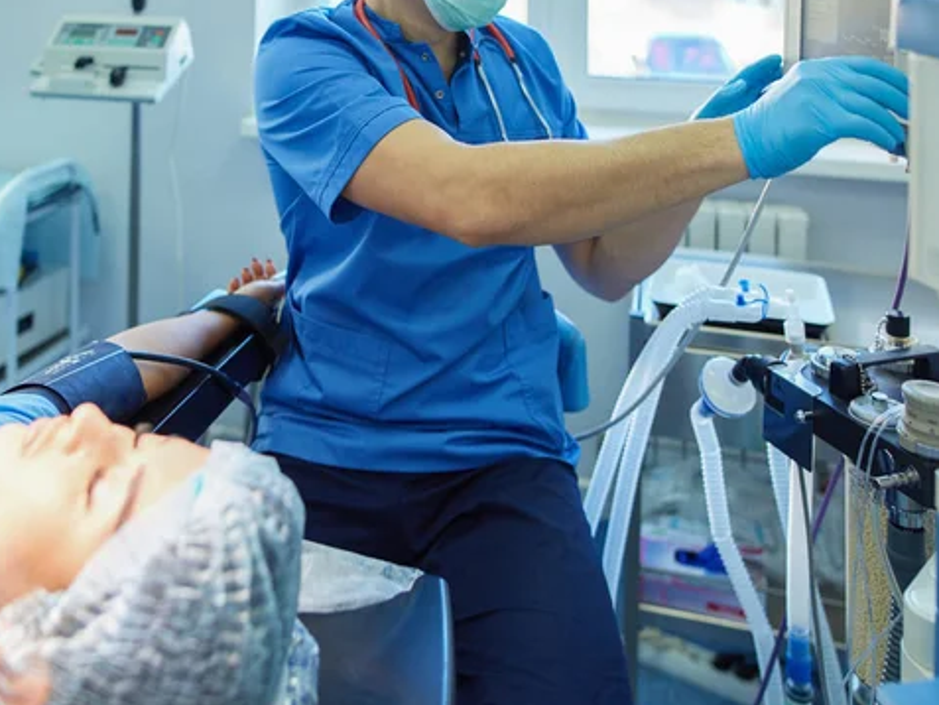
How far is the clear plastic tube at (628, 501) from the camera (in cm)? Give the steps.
Endpoints: (662, 382), (613, 602)
True span ≈ 35.2 cm
Span in pixels = √((662 − 613)² + (602 − 382)²) = 225 px
Focal length ≈ 1130 px
Distance from the camera = focal length × true span / span in pixels = 1130 × 35.2 / 225 = 176.8 cm
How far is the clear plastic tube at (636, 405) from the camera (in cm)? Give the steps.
Endpoints: (688, 322), (588, 519)
True span ≈ 33.7 cm
Span in pixels = √((688 − 588)² + (519 − 322)²) = 221 px
Distance from the camera = focal length × true span / span in pixels = 1130 × 33.7 / 221 = 172.3 cm
